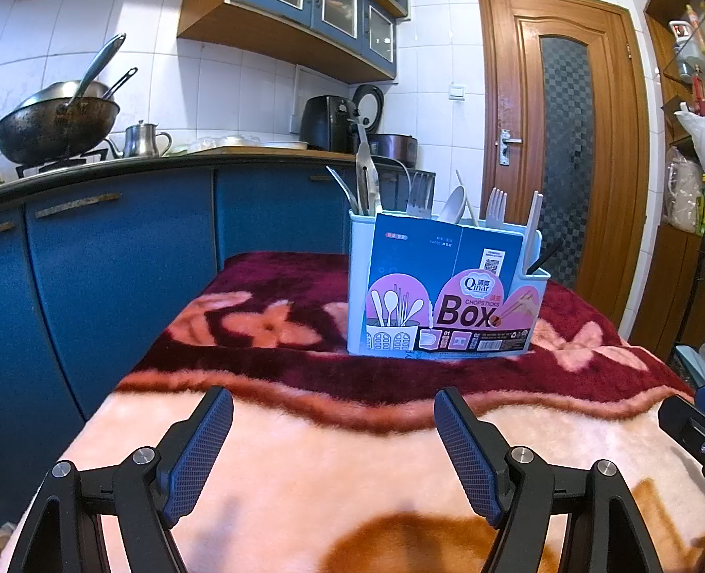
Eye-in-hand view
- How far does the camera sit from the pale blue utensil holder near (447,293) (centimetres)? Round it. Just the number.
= 24
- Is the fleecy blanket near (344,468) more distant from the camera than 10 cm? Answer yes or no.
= yes
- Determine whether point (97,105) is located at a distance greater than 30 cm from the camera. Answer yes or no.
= yes
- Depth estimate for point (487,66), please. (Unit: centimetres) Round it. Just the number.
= 119
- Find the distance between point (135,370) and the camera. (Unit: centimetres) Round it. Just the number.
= 22
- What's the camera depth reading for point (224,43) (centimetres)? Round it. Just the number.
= 90
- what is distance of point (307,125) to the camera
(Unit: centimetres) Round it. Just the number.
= 119
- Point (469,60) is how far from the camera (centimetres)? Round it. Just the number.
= 124
